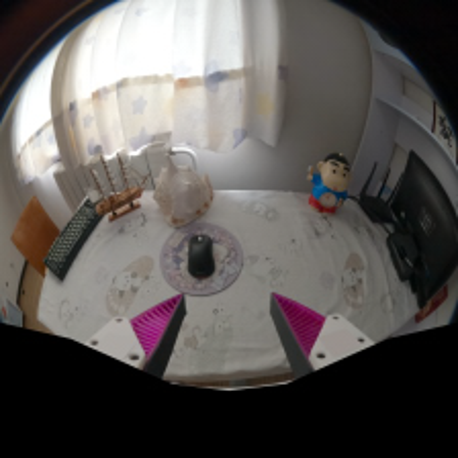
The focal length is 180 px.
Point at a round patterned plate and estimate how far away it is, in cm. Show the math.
Position in the image: (227, 254)
Edges: (162, 259), (242, 259)
Size in the image = 242 - 162 = 80 px
Actual size ≈ 21.4 cm
Distance = focal length * actual size / size in the image = 180 * 21.4 / 80 = 48.1 cm
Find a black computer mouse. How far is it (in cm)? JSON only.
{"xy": [201, 260], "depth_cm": 42.9}
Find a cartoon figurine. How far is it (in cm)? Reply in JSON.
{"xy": [332, 176], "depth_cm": 48.2}
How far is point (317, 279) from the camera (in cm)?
43.3
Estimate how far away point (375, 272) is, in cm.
43.3
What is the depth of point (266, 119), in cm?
60.5
